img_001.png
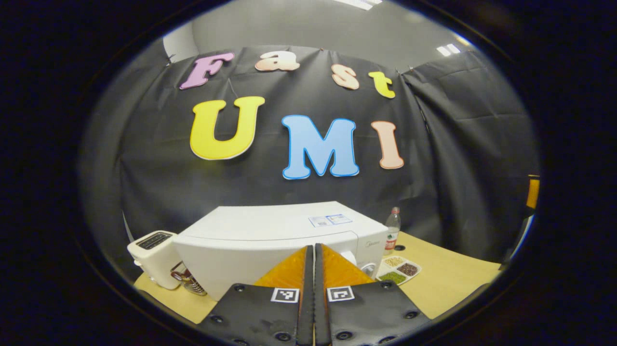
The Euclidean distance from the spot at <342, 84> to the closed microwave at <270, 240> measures 94.7 centimeters.
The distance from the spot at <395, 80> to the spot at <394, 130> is 66.9 centimeters.
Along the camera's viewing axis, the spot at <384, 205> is 73.7 centimeters out.
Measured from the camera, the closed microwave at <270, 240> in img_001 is 24.1 centimeters away.
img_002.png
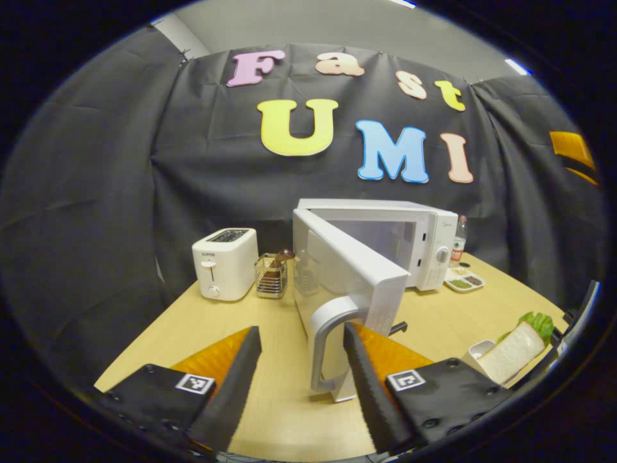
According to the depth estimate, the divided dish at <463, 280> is 57.4 centimeters from the camera.
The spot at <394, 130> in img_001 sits 81.9 centimeters from the camera.
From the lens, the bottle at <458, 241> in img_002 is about 67.8 centimeters away.
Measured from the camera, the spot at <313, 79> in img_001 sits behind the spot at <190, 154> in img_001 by 20.5 centimeters.
